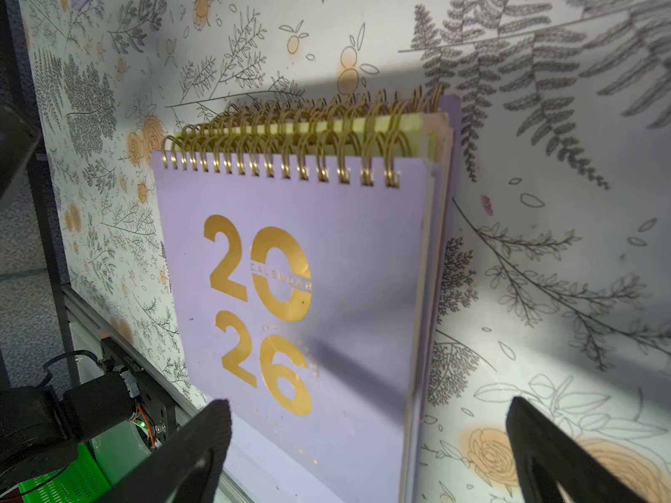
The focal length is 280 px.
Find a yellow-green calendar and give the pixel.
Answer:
(411, 129)

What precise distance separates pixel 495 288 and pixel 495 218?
28 mm

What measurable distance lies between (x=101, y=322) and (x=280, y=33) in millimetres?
505

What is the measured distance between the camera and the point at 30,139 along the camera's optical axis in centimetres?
52.2

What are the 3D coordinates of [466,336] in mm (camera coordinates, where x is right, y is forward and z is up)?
(61, 123, -36)

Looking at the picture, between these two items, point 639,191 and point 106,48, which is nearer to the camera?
point 639,191

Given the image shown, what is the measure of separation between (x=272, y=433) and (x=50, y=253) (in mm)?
636

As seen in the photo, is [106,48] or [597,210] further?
[106,48]

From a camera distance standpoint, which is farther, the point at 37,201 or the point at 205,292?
the point at 37,201

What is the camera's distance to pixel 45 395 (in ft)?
1.15

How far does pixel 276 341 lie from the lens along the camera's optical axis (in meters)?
0.14

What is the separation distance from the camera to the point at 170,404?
35.2 cm

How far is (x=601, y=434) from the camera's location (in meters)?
0.10

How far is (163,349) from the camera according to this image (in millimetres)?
342

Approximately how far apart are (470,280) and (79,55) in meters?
0.45

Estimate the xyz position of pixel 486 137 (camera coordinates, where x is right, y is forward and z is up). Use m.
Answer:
(0.060, 0.106, 0.042)

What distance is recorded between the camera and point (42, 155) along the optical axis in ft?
1.76

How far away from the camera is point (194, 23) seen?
0.678ft
